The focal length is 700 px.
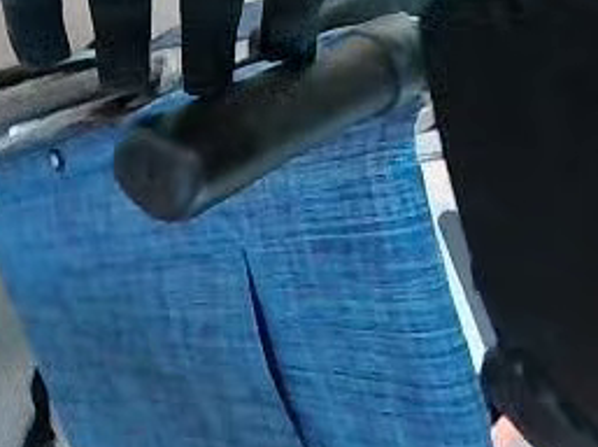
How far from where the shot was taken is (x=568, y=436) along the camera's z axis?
80 mm

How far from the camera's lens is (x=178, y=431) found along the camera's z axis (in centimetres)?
42.2

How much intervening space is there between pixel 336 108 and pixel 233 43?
0.059 meters

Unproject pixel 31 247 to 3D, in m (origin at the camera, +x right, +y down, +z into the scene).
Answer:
(-0.183, 0.017, 0.462)

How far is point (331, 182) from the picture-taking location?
31.0cm

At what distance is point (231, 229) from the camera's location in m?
0.350

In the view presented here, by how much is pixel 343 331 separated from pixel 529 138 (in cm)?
27.1

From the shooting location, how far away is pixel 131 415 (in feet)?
1.466

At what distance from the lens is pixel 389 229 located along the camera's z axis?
301 millimetres

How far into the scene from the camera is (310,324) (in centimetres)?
33.8

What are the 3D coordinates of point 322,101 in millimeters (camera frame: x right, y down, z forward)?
(6, -35, 199)

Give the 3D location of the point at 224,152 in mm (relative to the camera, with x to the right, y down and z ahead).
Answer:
(-19, -18, 174)

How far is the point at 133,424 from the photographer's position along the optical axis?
0.448 metres

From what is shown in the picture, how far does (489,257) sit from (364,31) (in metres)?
0.160

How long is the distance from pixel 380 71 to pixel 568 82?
0.163 m

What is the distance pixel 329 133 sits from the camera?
8.04 inches

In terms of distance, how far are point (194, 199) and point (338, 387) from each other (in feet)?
0.627
